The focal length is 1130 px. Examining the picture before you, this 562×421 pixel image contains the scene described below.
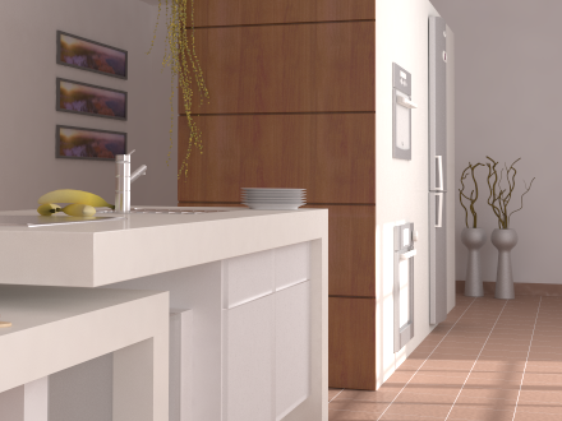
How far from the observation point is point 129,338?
7.64 ft

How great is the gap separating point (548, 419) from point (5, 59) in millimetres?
4431

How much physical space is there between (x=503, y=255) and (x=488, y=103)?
1.28 meters

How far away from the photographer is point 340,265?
5.01 metres

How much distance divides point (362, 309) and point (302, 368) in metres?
1.12

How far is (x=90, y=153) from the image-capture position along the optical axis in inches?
347

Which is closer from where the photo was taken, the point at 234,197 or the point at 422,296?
the point at 234,197

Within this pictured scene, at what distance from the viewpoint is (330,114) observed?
16.4 feet

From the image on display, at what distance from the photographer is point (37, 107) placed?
789 centimetres

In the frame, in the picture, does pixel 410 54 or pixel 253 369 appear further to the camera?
pixel 410 54

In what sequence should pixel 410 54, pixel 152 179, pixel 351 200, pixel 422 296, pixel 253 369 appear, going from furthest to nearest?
pixel 152 179 > pixel 422 296 > pixel 410 54 > pixel 351 200 > pixel 253 369

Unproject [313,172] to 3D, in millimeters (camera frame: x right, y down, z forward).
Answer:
(140, -167, 5030)

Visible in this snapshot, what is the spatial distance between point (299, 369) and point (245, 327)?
0.71 meters

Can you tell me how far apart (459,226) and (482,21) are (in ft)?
5.58

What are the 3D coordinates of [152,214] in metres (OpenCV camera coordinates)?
(-0.36, 0.01, 3.17)

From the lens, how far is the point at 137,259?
2.26m

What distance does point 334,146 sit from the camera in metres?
5.01

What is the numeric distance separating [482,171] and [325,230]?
18.5 feet

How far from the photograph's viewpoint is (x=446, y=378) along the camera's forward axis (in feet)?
17.6

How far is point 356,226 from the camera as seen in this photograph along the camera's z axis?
4989mm

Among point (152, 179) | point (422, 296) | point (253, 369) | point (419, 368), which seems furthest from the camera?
point (152, 179)

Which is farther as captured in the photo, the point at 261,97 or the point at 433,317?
the point at 433,317

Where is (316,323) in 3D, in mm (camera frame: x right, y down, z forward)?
(119, 394, 4045)
